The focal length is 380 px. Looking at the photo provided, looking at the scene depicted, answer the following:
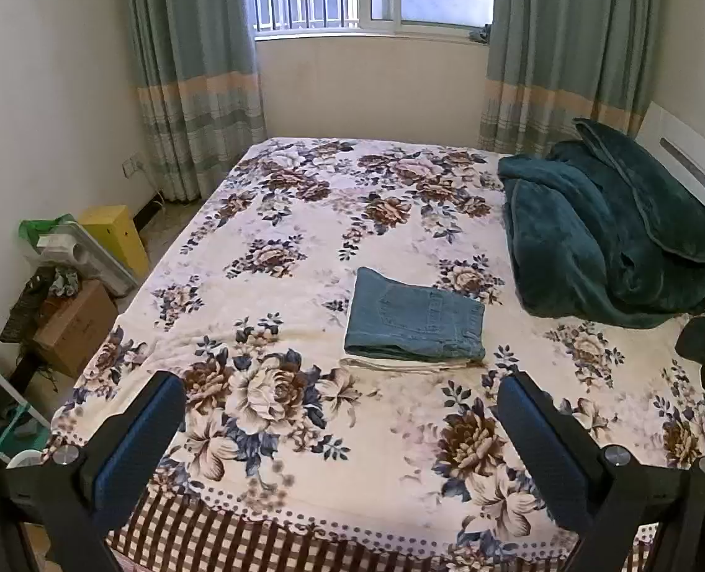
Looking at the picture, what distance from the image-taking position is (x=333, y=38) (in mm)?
1523

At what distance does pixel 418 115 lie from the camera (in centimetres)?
171.7

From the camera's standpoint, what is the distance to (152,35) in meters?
1.426

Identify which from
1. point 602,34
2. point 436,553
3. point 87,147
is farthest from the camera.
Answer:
point 87,147

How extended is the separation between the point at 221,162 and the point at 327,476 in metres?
1.802

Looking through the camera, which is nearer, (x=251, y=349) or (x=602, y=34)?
(x=251, y=349)

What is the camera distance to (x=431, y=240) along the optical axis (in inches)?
44.18

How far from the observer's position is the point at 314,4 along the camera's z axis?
1.580m

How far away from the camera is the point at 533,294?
91.3 centimetres

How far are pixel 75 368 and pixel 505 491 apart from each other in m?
1.596

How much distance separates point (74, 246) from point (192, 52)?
1117 mm

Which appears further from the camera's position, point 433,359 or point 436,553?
point 433,359

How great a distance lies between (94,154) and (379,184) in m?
1.465

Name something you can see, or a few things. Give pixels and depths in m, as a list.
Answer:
- heaped dark teal blanket (616, 233): 0.854 m
- cardboard box (72, 332): 1.247 m
- yellow box (116, 229): 1.513 m
- bed (274, 238): 1.141 m
- pants (414, 325): 0.863 m

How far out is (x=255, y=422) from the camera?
71.8cm

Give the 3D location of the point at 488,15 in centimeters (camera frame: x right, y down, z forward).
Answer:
(68.6, -131.1, 143.3)

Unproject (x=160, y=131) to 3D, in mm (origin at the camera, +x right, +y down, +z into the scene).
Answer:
(-1094, -872, 1843)

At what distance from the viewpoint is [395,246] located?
3.622 ft
